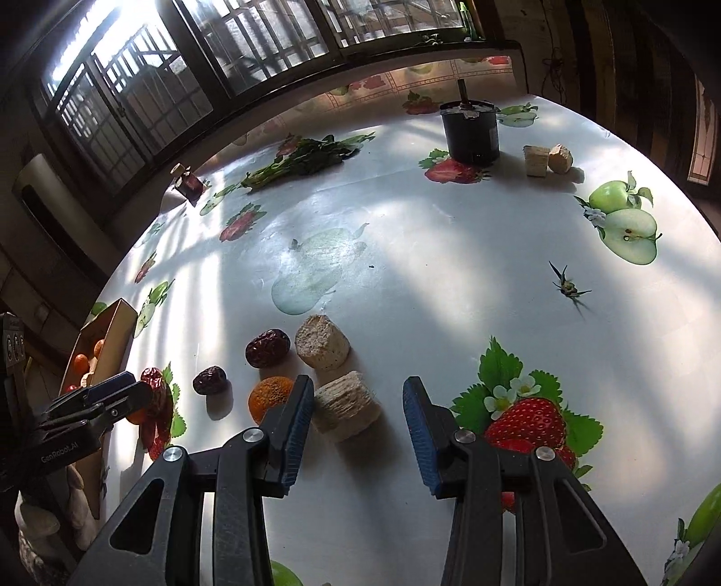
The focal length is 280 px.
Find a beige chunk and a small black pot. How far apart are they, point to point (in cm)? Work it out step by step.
Beige chunk: pixel (346, 408), depth ≈ 11.6 cm
Small black pot: pixel (472, 131), depth ≈ 20.7 cm
Offset in the image plane ≈ 24.4 cm
Depth offset = 20.7 - 11.6 = 9.1 cm
Total distance = √(offset in the image plane² + depth offset²) = √(24.4² + 9.1²) = 26.0 cm
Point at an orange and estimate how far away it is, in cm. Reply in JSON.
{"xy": [271, 391], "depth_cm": 13.3}
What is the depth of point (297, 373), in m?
0.165
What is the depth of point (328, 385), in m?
0.128
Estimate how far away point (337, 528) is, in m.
0.104
